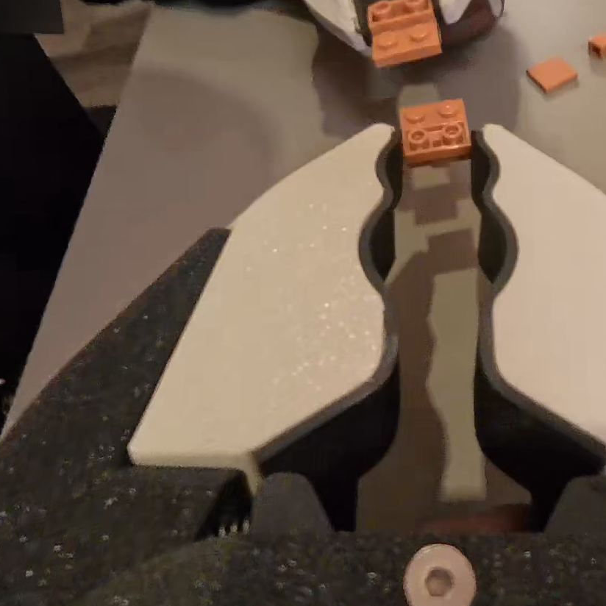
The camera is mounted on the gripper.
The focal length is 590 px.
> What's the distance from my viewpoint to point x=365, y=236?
Approximately 9.3 centimeters.
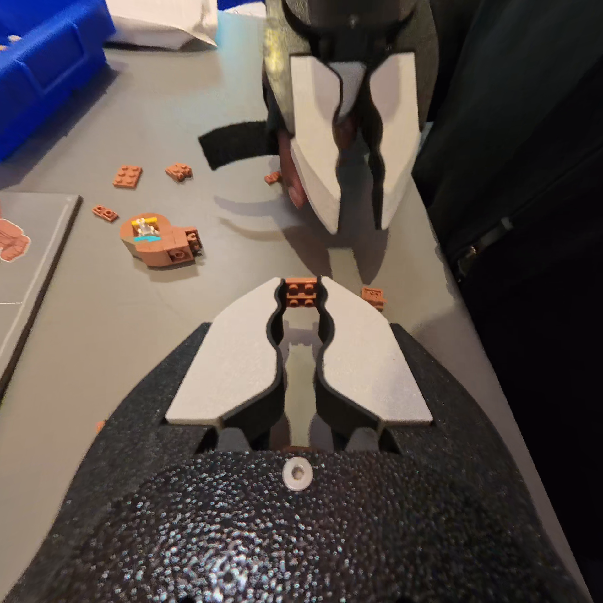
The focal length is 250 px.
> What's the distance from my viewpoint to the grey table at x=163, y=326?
Approximately 16.3 centimeters.
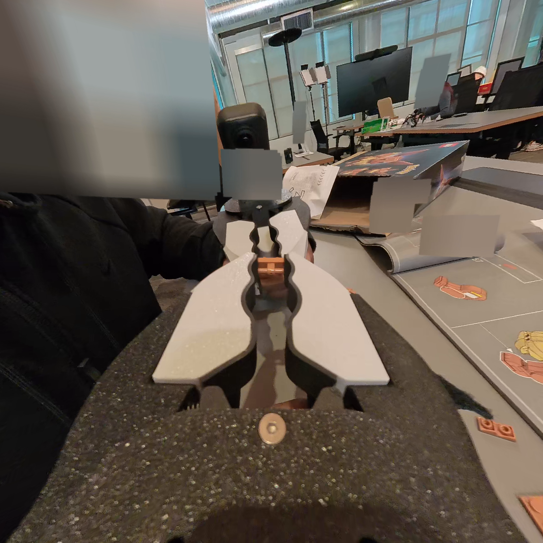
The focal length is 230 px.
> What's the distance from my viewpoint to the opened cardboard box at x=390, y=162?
Approximately 48.1 centimeters.
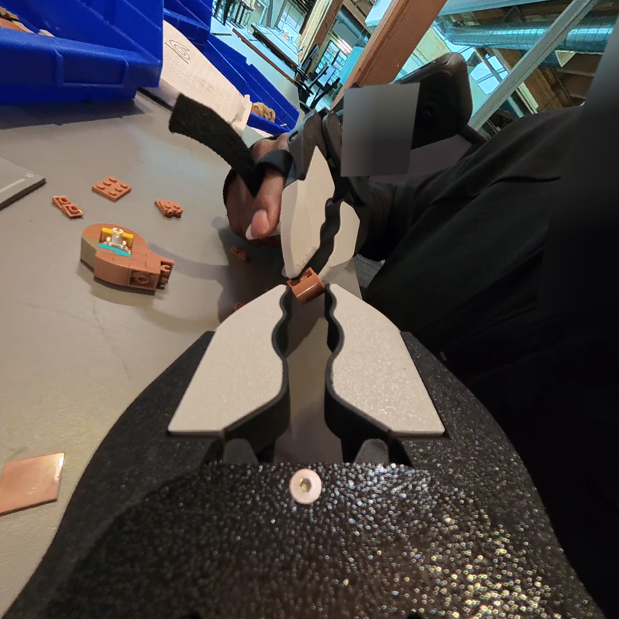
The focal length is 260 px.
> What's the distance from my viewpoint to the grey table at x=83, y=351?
Approximately 13.1 centimeters.
